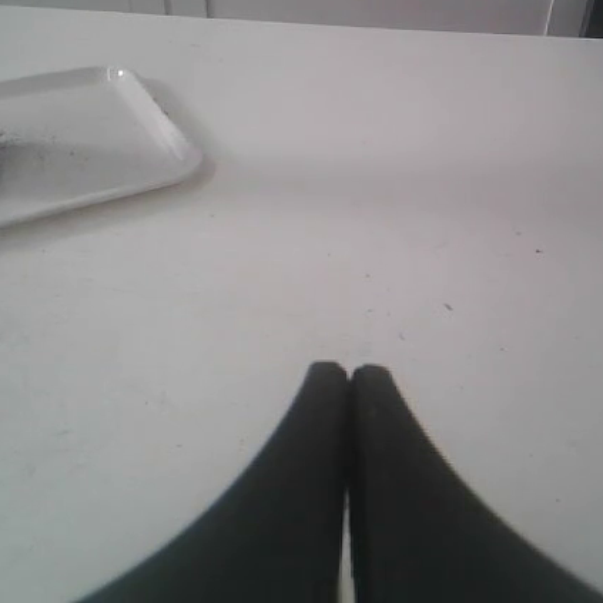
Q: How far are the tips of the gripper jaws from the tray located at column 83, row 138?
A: 17.0 inches
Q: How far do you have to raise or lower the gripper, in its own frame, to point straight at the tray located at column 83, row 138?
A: 1.6 inches down
